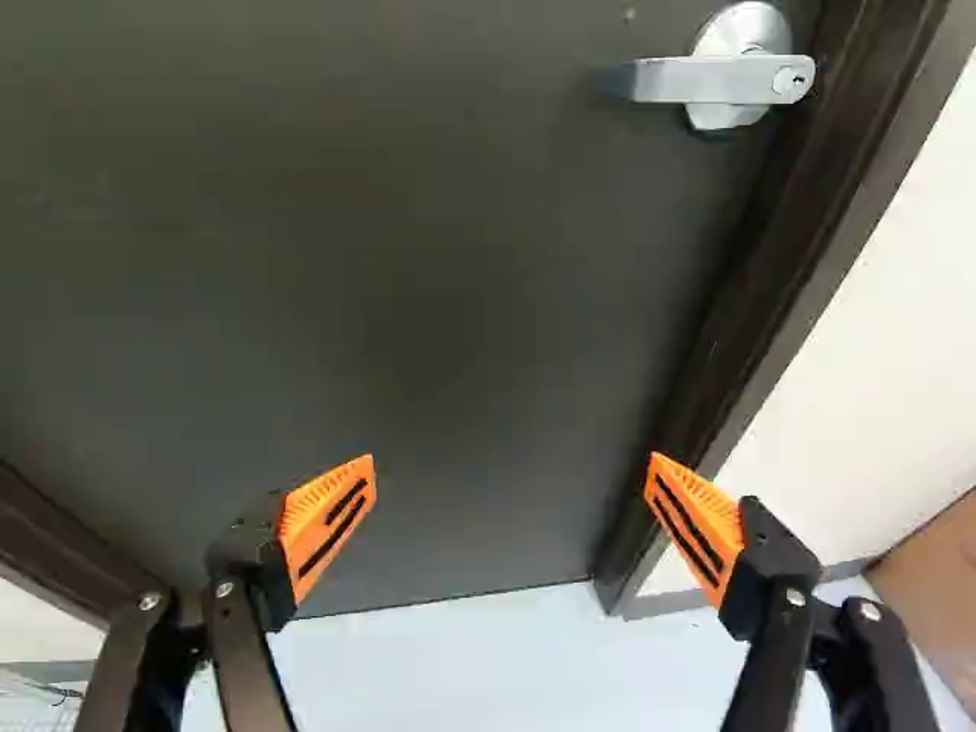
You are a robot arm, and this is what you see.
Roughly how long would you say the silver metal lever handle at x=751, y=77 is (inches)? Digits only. 5.0
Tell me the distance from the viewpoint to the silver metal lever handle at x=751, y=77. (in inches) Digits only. 9.0
